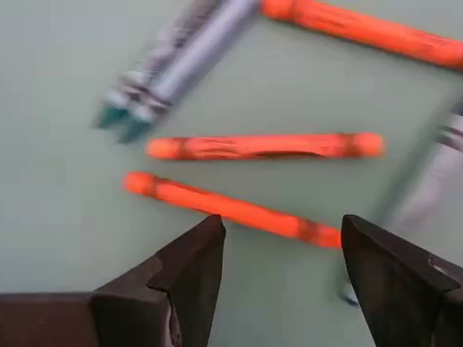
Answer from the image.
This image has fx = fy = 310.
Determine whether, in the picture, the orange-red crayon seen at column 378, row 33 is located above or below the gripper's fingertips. Above.
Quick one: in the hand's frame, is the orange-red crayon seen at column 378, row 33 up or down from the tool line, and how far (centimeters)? 6.5 centimeters up.
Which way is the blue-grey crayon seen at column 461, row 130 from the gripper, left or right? Right.
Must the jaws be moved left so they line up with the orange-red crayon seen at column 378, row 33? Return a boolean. False
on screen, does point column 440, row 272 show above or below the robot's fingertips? Below.
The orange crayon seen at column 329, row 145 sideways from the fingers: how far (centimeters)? 1.8 centimeters to the right.
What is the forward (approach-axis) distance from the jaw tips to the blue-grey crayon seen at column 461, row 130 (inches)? 0.8 inches.
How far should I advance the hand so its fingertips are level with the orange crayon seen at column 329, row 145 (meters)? 0.015 meters.
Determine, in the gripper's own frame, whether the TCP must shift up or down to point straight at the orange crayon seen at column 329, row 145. Up.
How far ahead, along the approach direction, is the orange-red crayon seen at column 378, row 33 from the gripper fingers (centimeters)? 2.2 centimeters.
